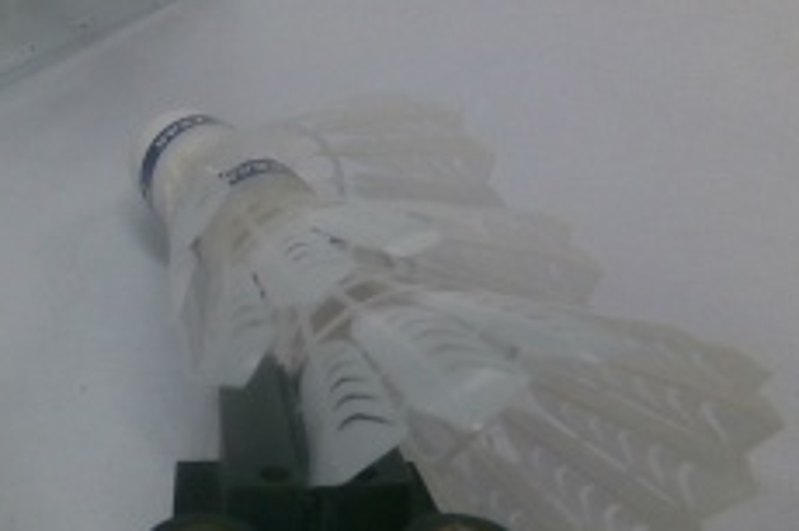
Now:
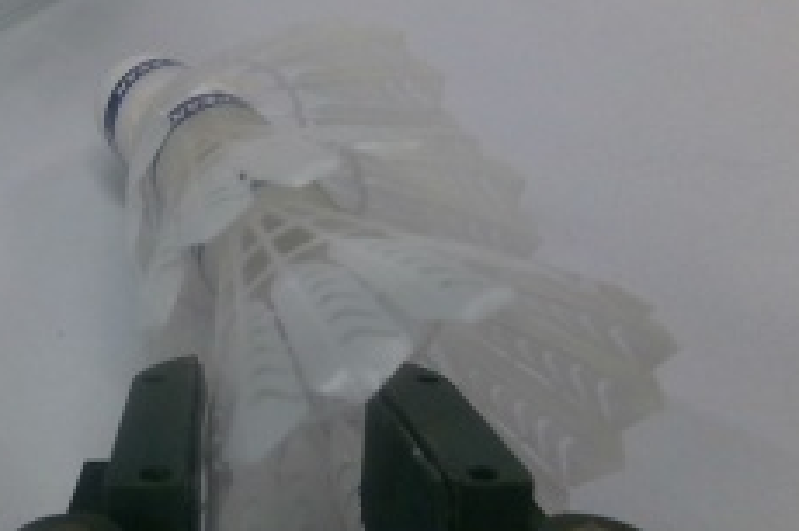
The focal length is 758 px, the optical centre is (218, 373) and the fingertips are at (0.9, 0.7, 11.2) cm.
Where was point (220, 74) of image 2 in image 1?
[266, 137]
